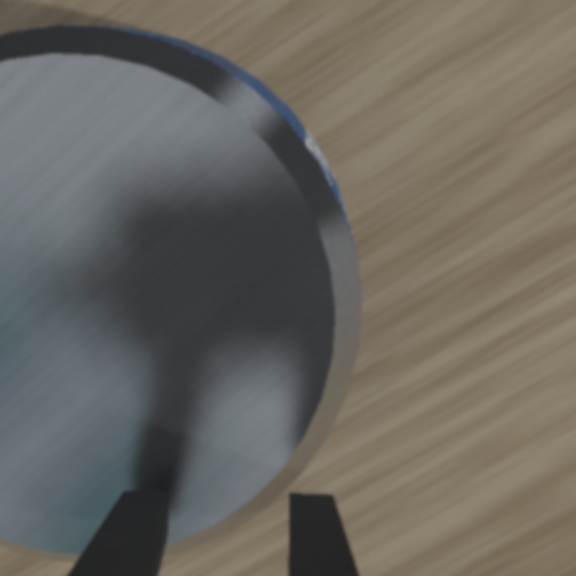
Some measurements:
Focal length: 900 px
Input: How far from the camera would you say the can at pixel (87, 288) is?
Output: 131 mm.
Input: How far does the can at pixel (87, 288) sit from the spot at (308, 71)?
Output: 56 mm.
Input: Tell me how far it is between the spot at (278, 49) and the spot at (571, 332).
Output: 74 mm.
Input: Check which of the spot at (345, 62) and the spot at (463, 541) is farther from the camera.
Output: The spot at (463, 541).
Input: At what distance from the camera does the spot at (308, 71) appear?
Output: 156 mm.
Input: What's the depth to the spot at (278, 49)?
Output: 155 mm.
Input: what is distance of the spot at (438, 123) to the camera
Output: 158 mm.
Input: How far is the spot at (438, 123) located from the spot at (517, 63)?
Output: 17 mm.
